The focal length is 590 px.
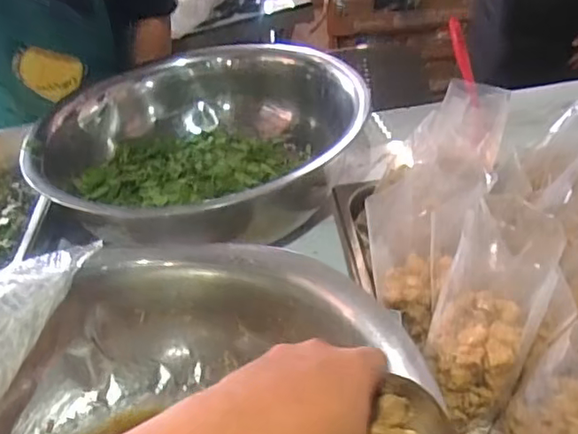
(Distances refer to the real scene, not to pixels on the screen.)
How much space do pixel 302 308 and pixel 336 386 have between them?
1.202 feet

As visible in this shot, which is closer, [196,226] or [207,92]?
[196,226]

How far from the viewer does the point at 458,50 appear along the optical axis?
109.0cm

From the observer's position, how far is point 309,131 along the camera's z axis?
106.2 centimetres

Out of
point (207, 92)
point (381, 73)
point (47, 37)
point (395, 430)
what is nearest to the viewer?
point (395, 430)

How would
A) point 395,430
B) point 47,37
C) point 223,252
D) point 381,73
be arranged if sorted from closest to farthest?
point 395,430 → point 223,252 → point 47,37 → point 381,73

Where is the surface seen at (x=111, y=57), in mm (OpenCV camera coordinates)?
(-360, -325, 1199)

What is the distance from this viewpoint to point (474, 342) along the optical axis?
20.41 inches

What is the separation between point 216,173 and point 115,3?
451 millimetres

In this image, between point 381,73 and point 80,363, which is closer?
point 80,363

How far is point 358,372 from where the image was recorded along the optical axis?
0.967ft

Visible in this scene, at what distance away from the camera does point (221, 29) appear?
209.2 cm

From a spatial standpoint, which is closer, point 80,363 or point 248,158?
point 80,363

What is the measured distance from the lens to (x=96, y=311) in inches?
27.60

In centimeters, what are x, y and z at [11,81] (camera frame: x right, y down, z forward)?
(-58.9, -28.6, 124.6)

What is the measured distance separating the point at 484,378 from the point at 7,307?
1.602 ft

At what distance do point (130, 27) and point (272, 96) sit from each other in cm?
39.0

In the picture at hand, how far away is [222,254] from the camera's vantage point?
68.9cm

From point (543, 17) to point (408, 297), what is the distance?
1204mm

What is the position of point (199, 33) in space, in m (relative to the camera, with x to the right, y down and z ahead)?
(-0.309, -0.635, 2.048)

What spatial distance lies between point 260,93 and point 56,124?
362 millimetres

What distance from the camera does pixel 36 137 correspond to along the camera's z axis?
3.295 feet

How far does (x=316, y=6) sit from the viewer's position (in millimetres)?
2079
